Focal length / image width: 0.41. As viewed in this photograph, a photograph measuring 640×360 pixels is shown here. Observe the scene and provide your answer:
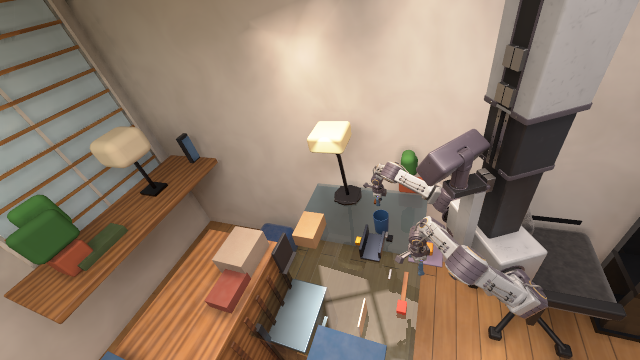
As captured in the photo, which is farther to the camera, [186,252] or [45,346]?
[186,252]

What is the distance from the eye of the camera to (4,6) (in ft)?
4.882

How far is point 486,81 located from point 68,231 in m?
2.296

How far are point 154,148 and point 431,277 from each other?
2602 mm

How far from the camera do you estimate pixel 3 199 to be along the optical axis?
1.545 m

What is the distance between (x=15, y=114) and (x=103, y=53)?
0.710 metres

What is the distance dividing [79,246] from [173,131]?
110.4 centimetres

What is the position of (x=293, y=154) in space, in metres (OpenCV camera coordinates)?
(-0.195, -0.188, 2.013)

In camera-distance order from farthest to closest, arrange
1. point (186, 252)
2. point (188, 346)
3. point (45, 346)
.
point (186, 252), point (45, 346), point (188, 346)

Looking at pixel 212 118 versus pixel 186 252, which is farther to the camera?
pixel 186 252

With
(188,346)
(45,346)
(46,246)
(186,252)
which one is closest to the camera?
(188,346)

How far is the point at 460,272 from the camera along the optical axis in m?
0.723

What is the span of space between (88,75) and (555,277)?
10.224 ft

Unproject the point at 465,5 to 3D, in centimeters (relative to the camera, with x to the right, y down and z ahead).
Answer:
(59.7, -71.6, 112.2)

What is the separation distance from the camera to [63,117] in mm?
1763

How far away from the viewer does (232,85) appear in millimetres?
1786

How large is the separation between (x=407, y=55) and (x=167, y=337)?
1.717m

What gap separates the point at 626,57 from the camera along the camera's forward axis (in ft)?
3.486

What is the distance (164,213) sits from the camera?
6.113ft

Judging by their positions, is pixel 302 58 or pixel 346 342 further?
pixel 302 58

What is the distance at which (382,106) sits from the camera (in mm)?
1533

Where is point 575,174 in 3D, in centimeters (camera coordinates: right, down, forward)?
(132.8, -2.9, 142.2)

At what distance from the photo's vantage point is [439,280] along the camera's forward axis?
2.131m
